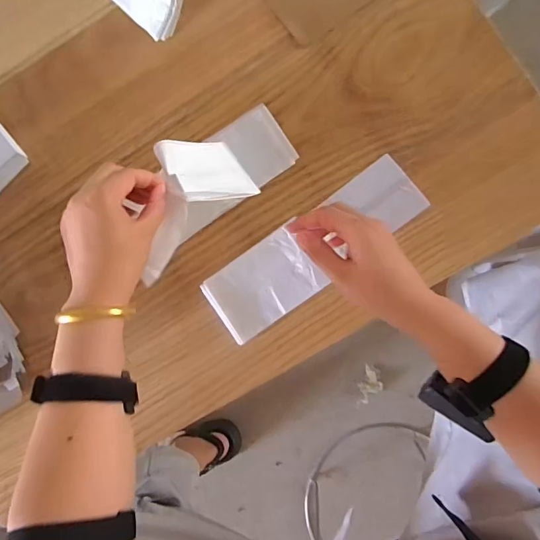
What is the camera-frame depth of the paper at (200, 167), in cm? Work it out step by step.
Edge pixels: (154, 147), (259, 193)
Real size across the view ≈ 12.1 cm
Apparent size = √((259 − 154)² + (193 − 147)²) = 115 px
Focal length ≈ 450 px
Depth = focal length × real size ÷ apparent size = 450 × 12.1 ÷ 115 = 47.3 cm
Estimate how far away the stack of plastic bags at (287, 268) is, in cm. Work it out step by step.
Edge pixels: (219, 317), (410, 180)
Real size across the view ≈ 26.4 cm
Apparent size = √((410 − 219)² + (317 − 180)²) = 235 px
Depth = focal length × real size ÷ apparent size = 450 × 26.4 ÷ 235 = 50.6 cm
